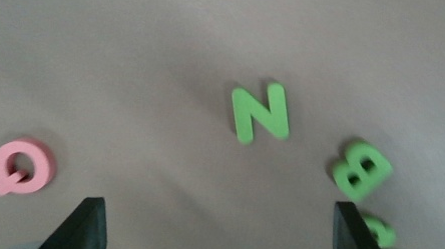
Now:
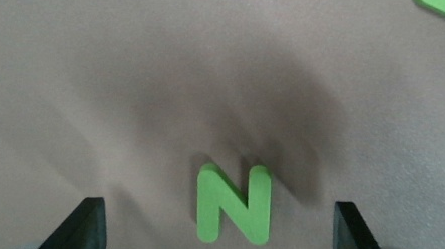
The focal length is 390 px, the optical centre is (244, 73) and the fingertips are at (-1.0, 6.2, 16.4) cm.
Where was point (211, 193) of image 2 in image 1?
[243, 105]
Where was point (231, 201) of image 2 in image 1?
[258, 109]
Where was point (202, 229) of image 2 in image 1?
[241, 133]
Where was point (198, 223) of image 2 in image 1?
[237, 130]
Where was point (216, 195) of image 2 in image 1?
[247, 106]
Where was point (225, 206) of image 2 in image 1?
[254, 113]
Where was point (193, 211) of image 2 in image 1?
[232, 124]
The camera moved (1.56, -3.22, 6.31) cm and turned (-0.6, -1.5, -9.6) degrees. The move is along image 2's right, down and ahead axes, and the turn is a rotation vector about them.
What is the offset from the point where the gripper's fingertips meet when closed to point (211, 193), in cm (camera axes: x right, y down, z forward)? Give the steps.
Same point in image 1: (243, 105)
Lens distortion: small
With the camera's turn undone = (243, 105) rotated by (0.6, 1.5, 9.6) degrees = (248, 101)
Shift in y = 101 - 193 = -92 px
Pixels from centre = 101 - 73 = 28 px
Depth = (focal length * move down - pixels from centre * move ahead) / shift = (390 * (-3.22) - 28 * 6.31) / (-92) = (-1255.8 - 176.68) / (-92) = -1432.48 / (-92) = 15.6 cm
Right of the camera = (x - centre x) * depth / focal length = (211 - 244) * 15.6 / 390 = -1.3 cm
Down from the camera = (y - centre y) * depth / focal length = (193 - 73) * 15.6 / 390 = 4.8 cm
From the fingertips = (right, down, depth) - fingertips = (-1.3, 4.8, 15.6) - (-1.0, 6.2, 16.4) = (-0.3, -1.4, -0.8) cm
Between the fingers? maybe
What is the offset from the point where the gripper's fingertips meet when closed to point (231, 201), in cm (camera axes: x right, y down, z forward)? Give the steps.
Same point in image 1: (258, 109)
Lens distortion: small
With the camera's turn undone = (258, 109) rotated by (0.6, 1.5, 9.6) degrees = (262, 108)
Shift in y = 108 - 201 = -93 px
Pixels from centre = 108 - 73 = 35 px
Depth = (focal length * move down - pixels from centre * move ahead) / shift = (390 * (-3.22) - 35 * 6.31) / (-93) = (-1255.8 - 220.85) / (-93) = -1476.65 / (-93) = 15.9 cm
Right of the camera = (x - centre x) * depth / focal length = (231 - 244) * 15.9 / 390 = -0.5 cm
Down from the camera = (y - centre y) * depth / focal length = (201 - 73) * 15.9 / 390 = 5.2 cm
From the fingertips = (right, down, depth) - fingertips = (-0.5, 5.2, 15.9) - (-1.0, 6.2, 16.4) = (0.5, -1.0, -0.5) cm
Between the fingers? yes
